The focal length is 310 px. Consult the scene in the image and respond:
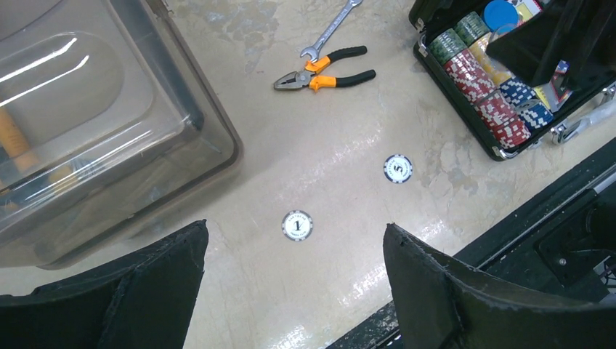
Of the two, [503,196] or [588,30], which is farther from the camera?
[503,196]

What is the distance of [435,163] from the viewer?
440 millimetres

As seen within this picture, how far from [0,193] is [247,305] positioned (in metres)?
0.274

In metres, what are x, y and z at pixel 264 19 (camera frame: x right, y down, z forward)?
(-0.069, -0.226, 0.445)

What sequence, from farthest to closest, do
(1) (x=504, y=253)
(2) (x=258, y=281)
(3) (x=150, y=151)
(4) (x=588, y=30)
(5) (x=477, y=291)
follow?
1. (1) (x=504, y=253)
2. (2) (x=258, y=281)
3. (4) (x=588, y=30)
4. (3) (x=150, y=151)
5. (5) (x=477, y=291)

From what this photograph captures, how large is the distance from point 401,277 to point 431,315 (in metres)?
0.028

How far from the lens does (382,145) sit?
0.436 meters

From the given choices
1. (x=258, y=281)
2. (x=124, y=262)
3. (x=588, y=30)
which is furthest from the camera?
(x=258, y=281)

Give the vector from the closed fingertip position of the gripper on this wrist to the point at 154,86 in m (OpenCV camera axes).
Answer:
(-0.101, -0.086, 0.065)

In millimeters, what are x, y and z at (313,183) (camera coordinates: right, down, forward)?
(1, 8, 422)

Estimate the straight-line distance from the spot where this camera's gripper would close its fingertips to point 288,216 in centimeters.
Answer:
26.6

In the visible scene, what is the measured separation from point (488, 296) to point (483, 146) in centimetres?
43.2

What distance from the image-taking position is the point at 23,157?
0.205 meters

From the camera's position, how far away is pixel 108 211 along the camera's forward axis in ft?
0.847

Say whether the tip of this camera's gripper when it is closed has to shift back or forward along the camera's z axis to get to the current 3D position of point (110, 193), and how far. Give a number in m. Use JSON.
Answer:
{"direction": "forward", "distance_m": 0.088}

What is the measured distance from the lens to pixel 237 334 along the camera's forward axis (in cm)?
39.1

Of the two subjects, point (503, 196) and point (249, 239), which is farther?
point (503, 196)

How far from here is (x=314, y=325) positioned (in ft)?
1.314

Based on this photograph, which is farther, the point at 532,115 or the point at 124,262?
the point at 532,115

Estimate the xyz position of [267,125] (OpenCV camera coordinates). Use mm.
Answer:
(-62, -71, 426)

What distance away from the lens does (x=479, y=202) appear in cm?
43.9

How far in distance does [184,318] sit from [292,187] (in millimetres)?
303

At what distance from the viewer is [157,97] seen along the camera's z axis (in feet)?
0.699

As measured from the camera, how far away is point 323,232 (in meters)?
0.415

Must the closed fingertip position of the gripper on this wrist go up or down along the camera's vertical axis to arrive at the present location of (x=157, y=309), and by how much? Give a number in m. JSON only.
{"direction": "down", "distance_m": 0.017}

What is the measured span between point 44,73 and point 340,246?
1.118 ft

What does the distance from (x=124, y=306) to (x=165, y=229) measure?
1.149ft
